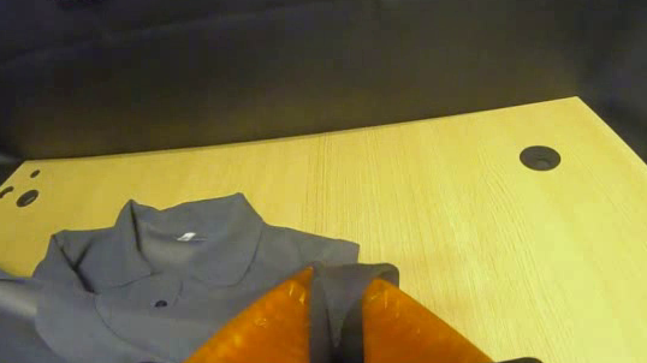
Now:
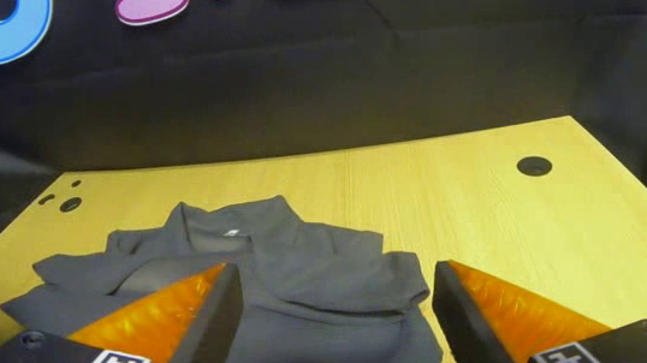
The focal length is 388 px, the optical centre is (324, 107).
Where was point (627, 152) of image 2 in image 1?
[641, 141]
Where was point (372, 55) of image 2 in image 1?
[347, 26]
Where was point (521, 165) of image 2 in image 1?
[524, 156]
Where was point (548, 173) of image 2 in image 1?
[555, 166]
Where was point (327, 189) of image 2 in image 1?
[299, 183]
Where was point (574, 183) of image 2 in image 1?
[582, 177]
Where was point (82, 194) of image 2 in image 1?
[40, 186]
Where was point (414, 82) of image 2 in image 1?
[399, 57]
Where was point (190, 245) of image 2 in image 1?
[140, 251]
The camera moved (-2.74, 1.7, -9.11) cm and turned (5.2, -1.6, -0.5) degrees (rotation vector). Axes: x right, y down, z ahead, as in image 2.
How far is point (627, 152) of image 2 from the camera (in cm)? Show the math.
In image 1: (641, 141)
Lens distortion: too large to triangulate
Depth by eye ~ 59.2 cm
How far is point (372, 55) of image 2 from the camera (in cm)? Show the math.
In image 1: (347, 26)
Lens distortion: too large to triangulate
Depth by eye ~ 55.0 cm
